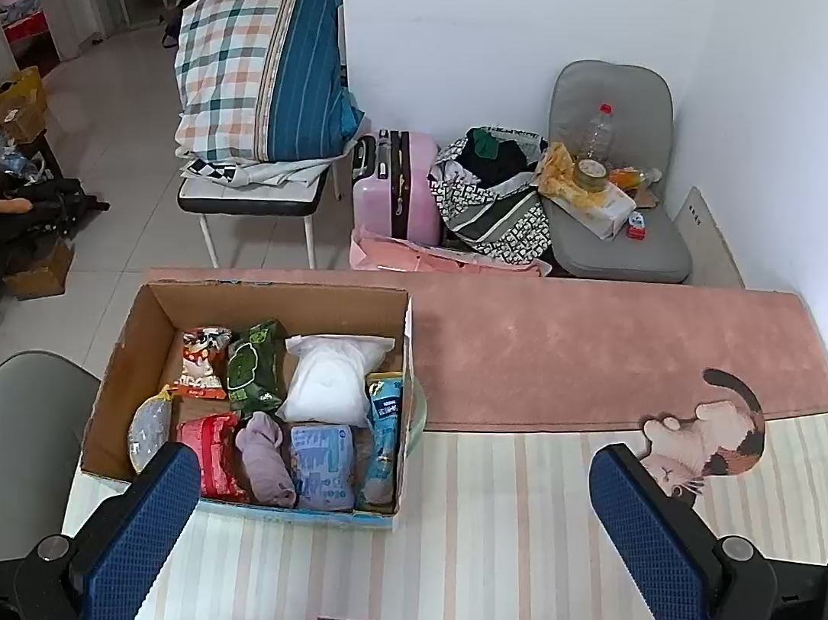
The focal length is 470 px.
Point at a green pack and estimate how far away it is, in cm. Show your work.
Location: (254, 365)
Endpoints: (223, 366), (282, 368)
Size in the image = √((282 - 223)² + (368 - 366)²) = 59 px
Physical size ≈ 7.5 cm
Depth = focal length × physical size / size in the image = 470 × 7.5 / 59 = 59.7 cm
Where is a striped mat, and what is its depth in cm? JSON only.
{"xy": [511, 557], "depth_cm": 46.5}
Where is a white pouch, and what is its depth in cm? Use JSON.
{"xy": [327, 377], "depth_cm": 52.7}
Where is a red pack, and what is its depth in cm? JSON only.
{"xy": [214, 449], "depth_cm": 49.1}
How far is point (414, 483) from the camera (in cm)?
52.0
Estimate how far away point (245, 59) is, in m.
1.132
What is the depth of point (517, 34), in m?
1.075
